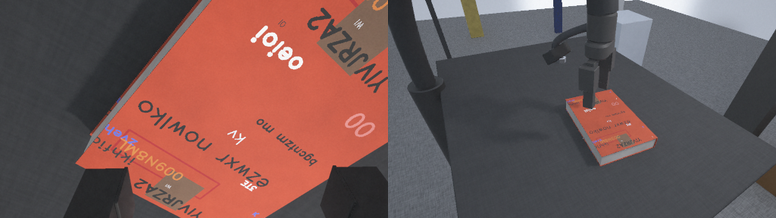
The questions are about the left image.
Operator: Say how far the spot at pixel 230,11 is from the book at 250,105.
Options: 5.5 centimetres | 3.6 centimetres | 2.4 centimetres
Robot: 5.5 centimetres
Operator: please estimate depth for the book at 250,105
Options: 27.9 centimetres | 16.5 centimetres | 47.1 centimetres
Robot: 16.5 centimetres
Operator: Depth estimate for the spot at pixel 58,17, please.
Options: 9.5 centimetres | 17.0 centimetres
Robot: 17.0 centimetres
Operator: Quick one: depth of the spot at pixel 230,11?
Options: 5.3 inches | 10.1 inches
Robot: 5.3 inches
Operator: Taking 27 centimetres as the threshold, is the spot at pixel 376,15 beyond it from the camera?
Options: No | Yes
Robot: No
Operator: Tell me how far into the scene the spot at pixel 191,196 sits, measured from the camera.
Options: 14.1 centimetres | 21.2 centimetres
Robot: 21.2 centimetres
